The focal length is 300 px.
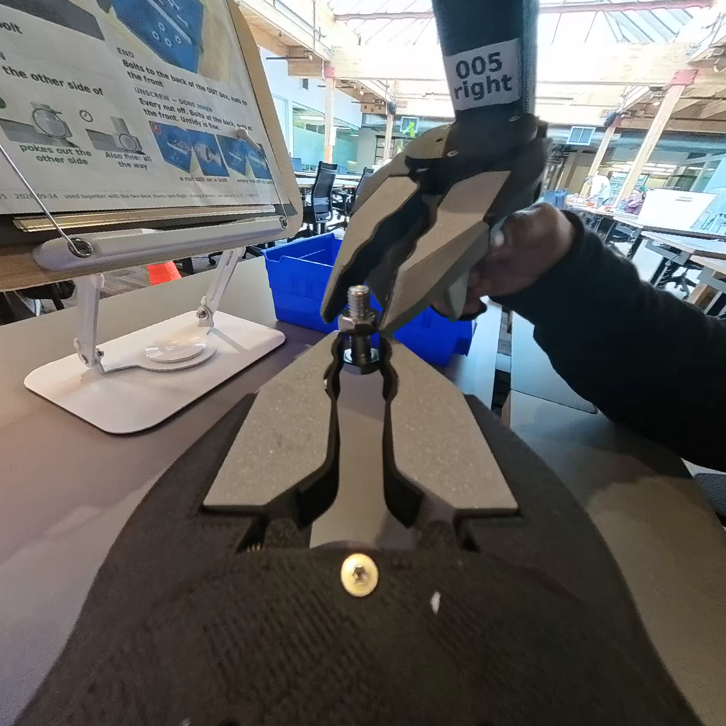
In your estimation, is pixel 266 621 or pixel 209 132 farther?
pixel 209 132

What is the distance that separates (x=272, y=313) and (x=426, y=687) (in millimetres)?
491

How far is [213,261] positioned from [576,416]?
3.52 metres

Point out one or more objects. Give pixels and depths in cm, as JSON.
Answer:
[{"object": "instruction sheet", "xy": [137, 118], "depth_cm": 22.7}, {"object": "hex nut", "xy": [356, 323], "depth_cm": 12.5}, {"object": "steel bolt", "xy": [358, 294], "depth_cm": 12.3}]

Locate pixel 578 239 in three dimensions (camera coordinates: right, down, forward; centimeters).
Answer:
(17.0, -9.8, 24.1)

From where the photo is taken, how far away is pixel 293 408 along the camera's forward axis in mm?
88

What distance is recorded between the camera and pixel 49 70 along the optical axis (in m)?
0.19

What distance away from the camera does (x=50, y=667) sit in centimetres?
14.1

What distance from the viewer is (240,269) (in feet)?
2.14

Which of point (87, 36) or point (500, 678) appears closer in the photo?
point (500, 678)

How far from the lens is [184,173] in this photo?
10.06 inches

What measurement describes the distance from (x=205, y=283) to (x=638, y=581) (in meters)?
0.67

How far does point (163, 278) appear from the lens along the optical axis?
1.69 metres

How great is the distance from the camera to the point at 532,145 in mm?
153

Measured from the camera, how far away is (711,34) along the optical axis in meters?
3.90

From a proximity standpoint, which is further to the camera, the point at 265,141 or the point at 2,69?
the point at 265,141

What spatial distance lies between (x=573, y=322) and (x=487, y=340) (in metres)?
0.21

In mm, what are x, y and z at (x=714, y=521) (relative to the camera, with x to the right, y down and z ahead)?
(278, 125, 241)
